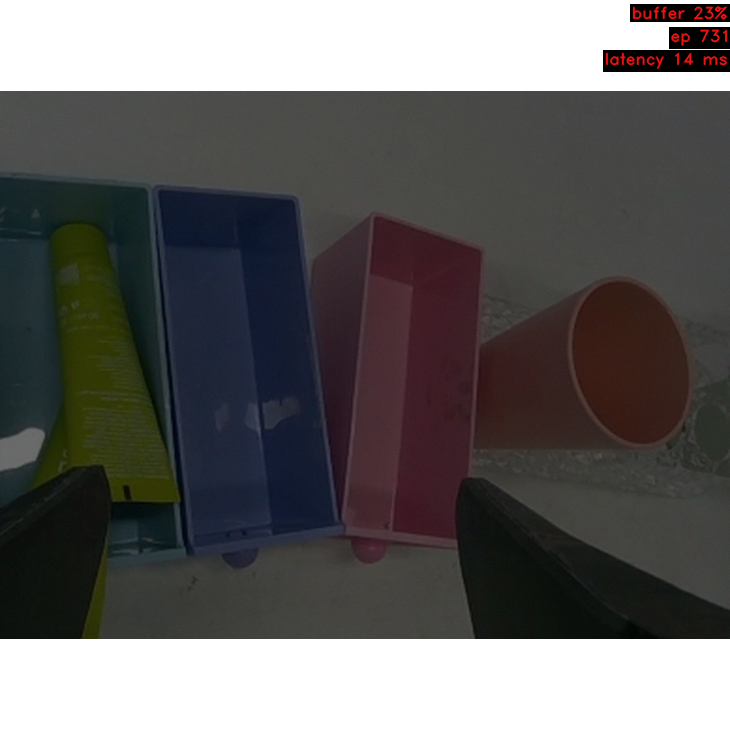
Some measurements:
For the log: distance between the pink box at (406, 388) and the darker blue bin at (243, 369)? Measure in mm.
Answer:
107 mm.
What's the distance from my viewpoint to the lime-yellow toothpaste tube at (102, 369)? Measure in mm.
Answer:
306 mm.
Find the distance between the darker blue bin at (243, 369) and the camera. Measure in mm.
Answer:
408 mm.
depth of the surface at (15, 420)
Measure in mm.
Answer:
342 mm.
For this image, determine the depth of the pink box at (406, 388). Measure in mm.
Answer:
460 mm.
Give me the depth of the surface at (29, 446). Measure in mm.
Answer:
342 mm.
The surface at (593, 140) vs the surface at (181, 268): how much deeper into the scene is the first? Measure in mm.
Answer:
197 mm.
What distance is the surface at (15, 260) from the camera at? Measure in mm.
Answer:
356 mm.
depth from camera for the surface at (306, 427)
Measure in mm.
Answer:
361 mm.
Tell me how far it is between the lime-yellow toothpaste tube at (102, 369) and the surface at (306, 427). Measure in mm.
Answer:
104 mm.
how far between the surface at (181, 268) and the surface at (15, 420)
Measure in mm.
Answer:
120 mm.
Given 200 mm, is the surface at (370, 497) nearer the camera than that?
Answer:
No.
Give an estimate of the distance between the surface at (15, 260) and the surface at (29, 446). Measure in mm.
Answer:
93 mm.
